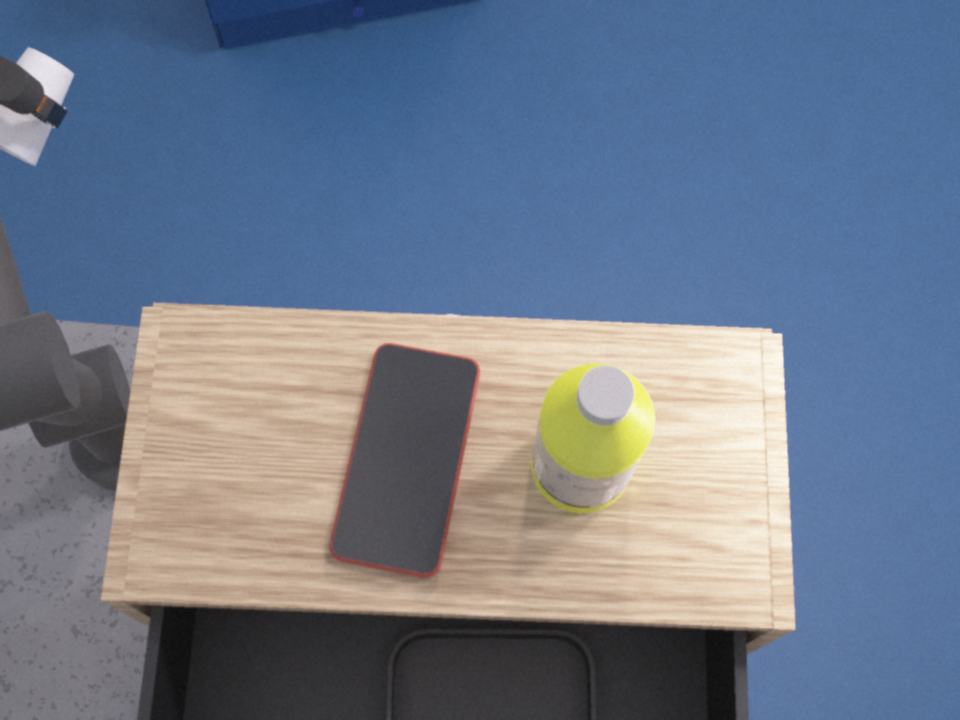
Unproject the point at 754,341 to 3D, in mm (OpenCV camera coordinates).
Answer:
(185, -12, 833)

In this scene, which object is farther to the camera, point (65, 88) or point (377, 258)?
point (377, 258)

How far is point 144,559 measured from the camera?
776 mm

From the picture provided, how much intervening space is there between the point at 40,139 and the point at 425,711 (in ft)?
2.79

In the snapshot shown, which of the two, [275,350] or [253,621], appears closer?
[275,350]

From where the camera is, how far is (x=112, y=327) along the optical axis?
1.44 meters

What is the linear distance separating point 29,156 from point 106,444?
35.2 centimetres

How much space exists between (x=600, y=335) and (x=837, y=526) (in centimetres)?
160.7

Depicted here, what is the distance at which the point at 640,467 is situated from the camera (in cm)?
80.2

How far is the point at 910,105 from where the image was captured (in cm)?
260.2

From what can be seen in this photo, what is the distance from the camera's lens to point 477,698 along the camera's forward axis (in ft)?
2.89

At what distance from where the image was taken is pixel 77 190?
2505 millimetres

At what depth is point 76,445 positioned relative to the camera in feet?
4.45

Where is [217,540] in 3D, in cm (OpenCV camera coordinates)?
(-16.6, 11.4, 78.1)

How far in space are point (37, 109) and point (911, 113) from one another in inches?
74.88

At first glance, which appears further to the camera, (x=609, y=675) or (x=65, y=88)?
(x=65, y=88)

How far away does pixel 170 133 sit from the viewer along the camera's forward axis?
2552mm

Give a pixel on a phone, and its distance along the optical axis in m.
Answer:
[405, 461], 0.792 m
